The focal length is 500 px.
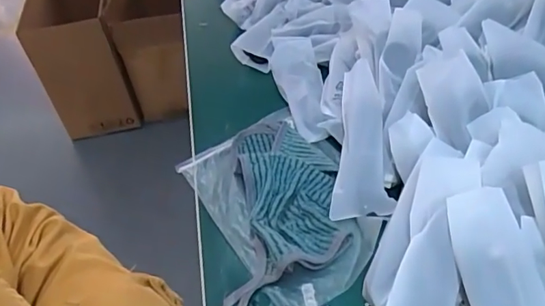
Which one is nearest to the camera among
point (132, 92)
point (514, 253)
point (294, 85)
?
point (514, 253)

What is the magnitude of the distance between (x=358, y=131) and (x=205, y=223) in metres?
0.17

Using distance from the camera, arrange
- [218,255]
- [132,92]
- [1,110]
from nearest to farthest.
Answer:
[218,255] → [132,92] → [1,110]

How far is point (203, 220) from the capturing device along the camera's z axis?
0.47 metres

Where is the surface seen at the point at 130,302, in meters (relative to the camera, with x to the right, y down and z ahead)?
(-0.092, 0.098, 0.324)

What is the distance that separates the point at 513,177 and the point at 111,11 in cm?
189.7

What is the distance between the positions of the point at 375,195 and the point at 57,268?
10.42 inches

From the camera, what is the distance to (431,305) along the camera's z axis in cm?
35.4

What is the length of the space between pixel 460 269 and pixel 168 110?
142.0 cm

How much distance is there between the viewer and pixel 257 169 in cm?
46.3

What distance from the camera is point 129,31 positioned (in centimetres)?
145.1

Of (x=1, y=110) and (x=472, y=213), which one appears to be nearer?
(x=472, y=213)

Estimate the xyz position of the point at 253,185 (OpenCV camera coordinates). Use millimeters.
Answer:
(-18, 30, 468)

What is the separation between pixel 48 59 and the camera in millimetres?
1393

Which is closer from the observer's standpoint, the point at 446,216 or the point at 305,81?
the point at 446,216

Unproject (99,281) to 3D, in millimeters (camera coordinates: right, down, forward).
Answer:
(-117, 86, 335)

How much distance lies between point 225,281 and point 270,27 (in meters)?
0.34

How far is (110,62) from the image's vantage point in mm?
1431

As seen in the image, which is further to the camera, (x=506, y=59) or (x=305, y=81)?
(x=305, y=81)

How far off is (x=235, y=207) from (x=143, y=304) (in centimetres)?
16.3

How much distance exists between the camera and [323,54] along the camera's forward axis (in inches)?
23.55

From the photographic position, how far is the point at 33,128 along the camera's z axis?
2255mm

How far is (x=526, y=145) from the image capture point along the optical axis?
0.38 meters
